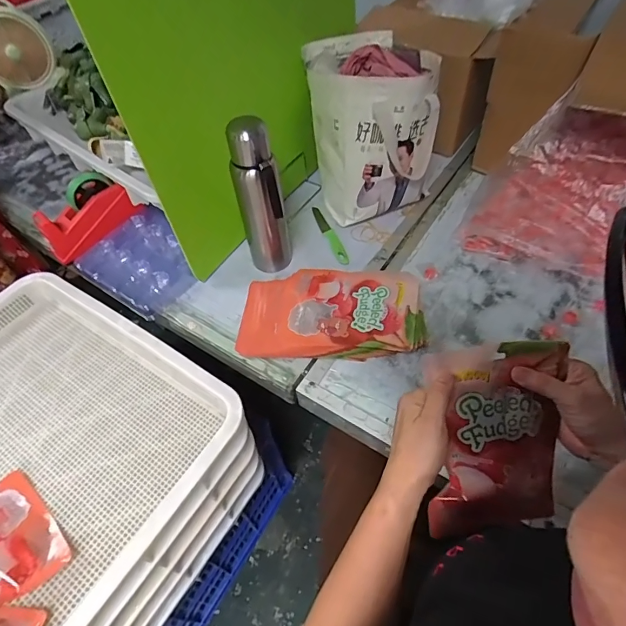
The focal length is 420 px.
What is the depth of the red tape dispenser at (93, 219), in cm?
87.8
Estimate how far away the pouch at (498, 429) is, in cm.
45.2
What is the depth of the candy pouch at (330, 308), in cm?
74.0
